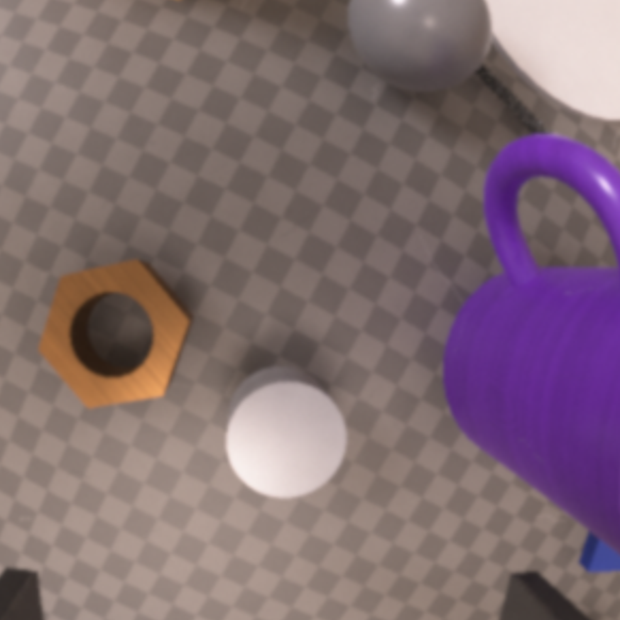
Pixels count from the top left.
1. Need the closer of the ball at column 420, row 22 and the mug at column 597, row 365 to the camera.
The mug
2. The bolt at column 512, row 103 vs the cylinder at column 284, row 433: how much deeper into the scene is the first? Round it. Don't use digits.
Three centimetres
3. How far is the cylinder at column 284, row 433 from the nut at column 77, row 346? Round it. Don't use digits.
Six centimetres
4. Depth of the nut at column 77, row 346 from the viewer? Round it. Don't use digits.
Fifteen centimetres
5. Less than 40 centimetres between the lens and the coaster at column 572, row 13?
Yes
